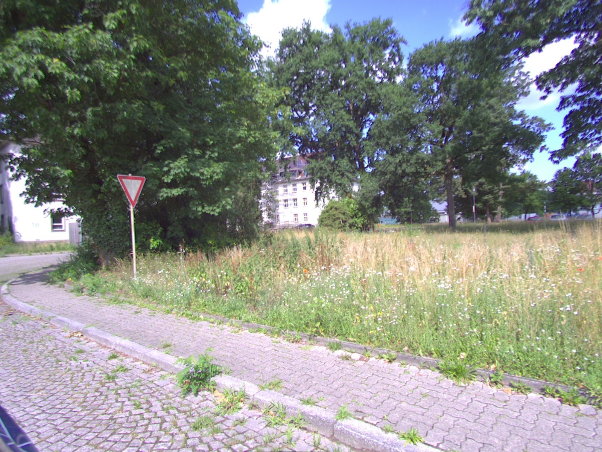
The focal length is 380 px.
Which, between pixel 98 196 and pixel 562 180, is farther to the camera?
pixel 562 180

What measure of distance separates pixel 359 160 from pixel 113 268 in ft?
135

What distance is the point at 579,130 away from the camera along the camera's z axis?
22572 millimetres

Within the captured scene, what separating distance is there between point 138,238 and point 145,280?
3.84m

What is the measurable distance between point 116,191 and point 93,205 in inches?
32.9

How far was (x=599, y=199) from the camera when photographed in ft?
208

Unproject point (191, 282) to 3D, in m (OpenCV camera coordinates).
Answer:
(-2.21, 1.10, 7.52)

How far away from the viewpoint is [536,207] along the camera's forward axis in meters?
73.6

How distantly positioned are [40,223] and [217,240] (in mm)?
39396

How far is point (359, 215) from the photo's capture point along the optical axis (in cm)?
3554

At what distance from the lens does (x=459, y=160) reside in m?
36.2

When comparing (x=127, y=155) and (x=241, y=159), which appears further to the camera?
(x=241, y=159)

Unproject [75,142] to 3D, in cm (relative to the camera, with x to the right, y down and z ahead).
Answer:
(-577, -206, 947)

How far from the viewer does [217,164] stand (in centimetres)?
1235

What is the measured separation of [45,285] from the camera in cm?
1144

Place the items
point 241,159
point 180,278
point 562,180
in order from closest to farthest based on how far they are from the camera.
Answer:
1. point 180,278
2. point 241,159
3. point 562,180

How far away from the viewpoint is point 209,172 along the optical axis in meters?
10.9

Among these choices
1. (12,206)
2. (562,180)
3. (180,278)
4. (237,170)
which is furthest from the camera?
(562,180)

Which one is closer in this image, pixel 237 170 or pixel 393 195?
pixel 237 170

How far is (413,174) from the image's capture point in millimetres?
34752

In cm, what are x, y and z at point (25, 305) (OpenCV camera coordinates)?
(-603, 169, 805)

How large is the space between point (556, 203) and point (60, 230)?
79.4m

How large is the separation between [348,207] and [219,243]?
2559 cm
